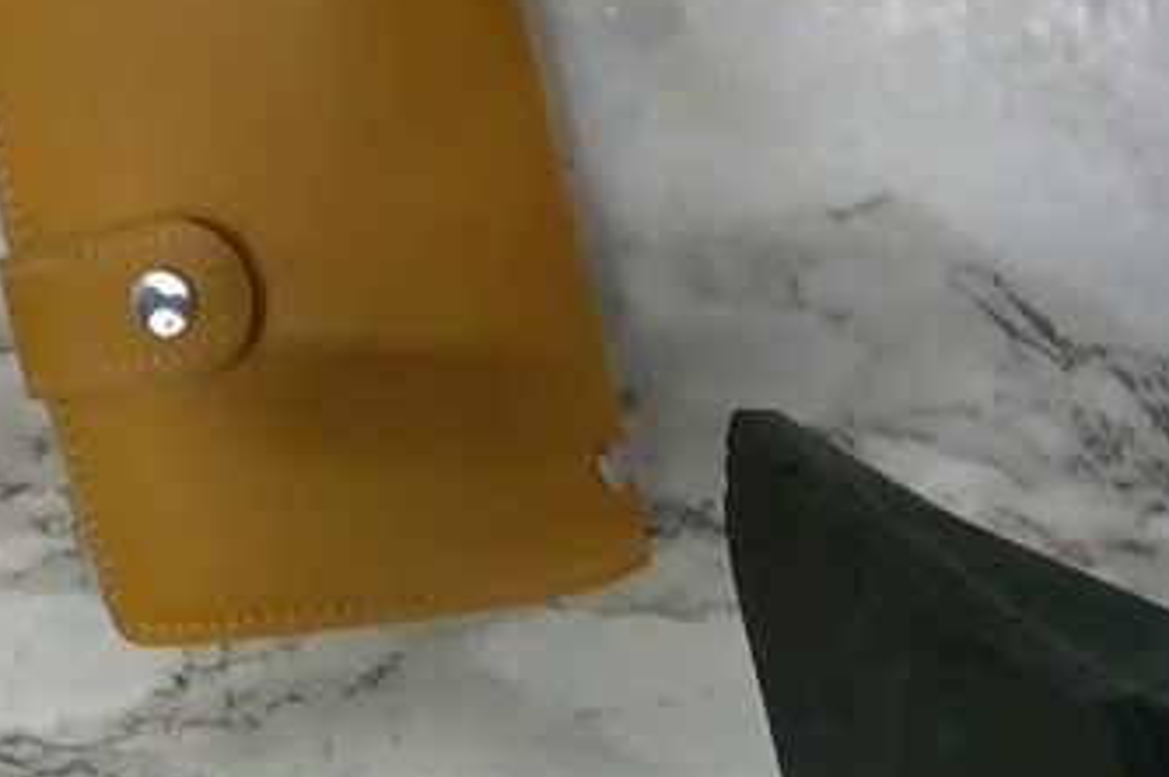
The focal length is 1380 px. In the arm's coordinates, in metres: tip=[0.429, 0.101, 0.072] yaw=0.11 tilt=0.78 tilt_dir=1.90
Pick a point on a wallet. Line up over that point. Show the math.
Wallet: at (295, 267)
Where the gripper would land: (410, 379)
Gap right in the image ≈ -0.015 m
Gap up in the image ≈ 0.016 m
Image right, in the arm's axes = (cos(yaw), sin(yaw)) = (cos(0.11), sin(0.11)) = (0.994, 0.110)
Image up, in the arm's axes = (-sin(yaw), cos(yaw)) = (-0.110, 0.994)
Move = gap right × image right + gap up × image up = -0.015 × (0.994, 0.110) + 0.016 × (-0.110, 0.994) = (-0.017, 0.014) m
Goal = tip + move = (0.429, 0.101) + (-0.017, 0.014) = (0.412, 0.115) m
Length of the move = √((-0.017)² + 0.014²) = 0.022 m
Lined up before moving (within 0.02 m)? 0.022 ≥ 0.02, so no
